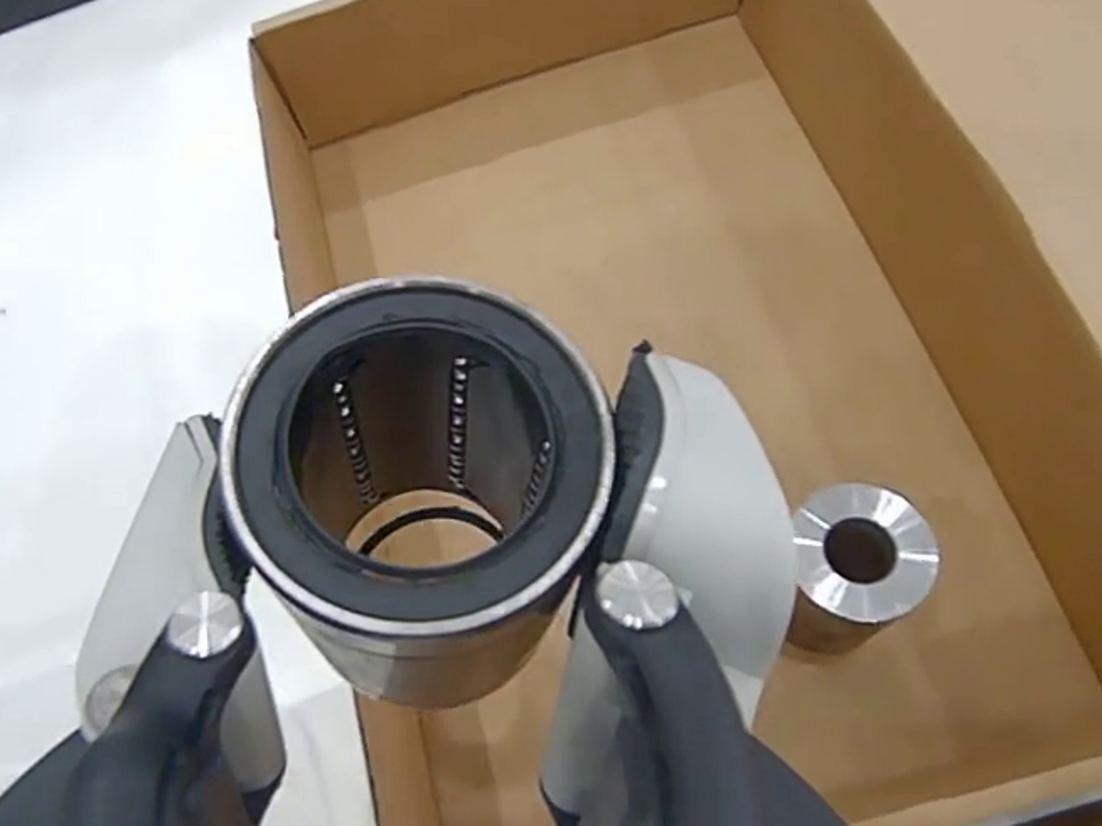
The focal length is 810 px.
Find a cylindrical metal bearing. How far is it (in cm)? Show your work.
Location: (861, 547)
Edges: (862, 640), (869, 485)
Size in the image = √((869 − 862)² + (640 − 485)²) = 155 px
Actual size ≈ 4.1 cm
Distance from the camera = focal length × actual size ÷ size in the image = 810 × 4.1 ÷ 155 = 21.4 cm
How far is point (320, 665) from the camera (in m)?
0.280
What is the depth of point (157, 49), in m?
0.427
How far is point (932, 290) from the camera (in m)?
0.263
